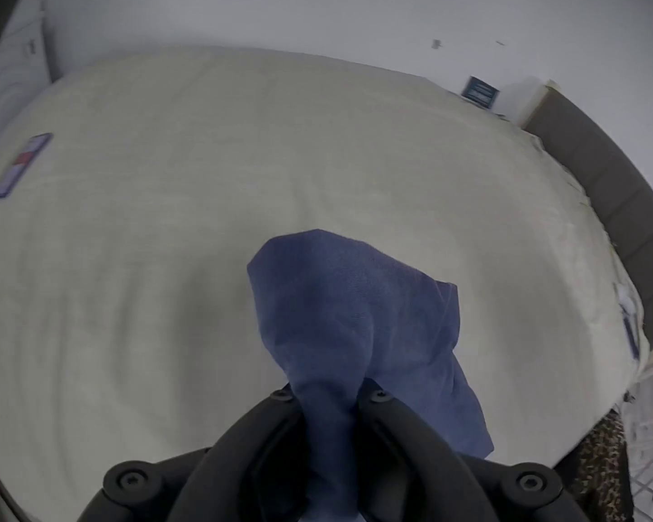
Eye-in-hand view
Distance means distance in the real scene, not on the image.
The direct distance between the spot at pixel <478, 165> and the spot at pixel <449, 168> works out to 11.9 cm.
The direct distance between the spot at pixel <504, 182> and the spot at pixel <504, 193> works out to 4.9 cm.
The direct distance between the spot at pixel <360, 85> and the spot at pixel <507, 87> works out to 88.9 cm.
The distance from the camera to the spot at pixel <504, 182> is 47.3 cm.
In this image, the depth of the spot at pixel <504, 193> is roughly 44.7 cm.
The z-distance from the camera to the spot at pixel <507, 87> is 83.1 cm.
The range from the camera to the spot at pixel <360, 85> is 57.3 cm.
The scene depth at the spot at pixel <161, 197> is 24.9 cm.
